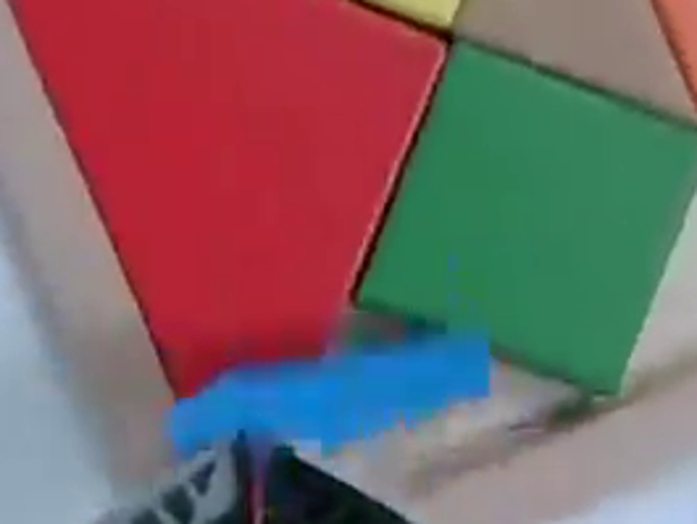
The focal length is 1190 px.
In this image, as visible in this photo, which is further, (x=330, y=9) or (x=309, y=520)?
(x=330, y=9)

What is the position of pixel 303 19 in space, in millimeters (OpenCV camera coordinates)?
(-5, -29, 143)

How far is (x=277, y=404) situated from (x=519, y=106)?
0.152 feet

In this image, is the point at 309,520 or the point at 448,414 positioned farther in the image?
the point at 448,414

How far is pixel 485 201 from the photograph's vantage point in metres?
0.147

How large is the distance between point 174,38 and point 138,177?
1.7 centimetres

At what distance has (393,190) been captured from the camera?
147 millimetres

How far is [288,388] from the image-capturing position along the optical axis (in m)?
0.137

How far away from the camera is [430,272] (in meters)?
0.147

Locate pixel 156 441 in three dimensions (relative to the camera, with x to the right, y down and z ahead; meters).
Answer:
(-0.024, 0.022, 0.148)

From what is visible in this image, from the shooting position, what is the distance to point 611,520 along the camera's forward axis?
158 mm

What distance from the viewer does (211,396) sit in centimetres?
13.7

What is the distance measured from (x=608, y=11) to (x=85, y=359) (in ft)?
0.253

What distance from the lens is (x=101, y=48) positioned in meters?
0.142

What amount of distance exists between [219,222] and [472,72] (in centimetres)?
3.6

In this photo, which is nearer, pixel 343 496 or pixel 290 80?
pixel 343 496

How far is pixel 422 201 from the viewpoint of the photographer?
146 mm

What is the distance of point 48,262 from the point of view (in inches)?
5.75

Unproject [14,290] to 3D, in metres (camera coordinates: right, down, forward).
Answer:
(-0.043, 0.004, 0.153)
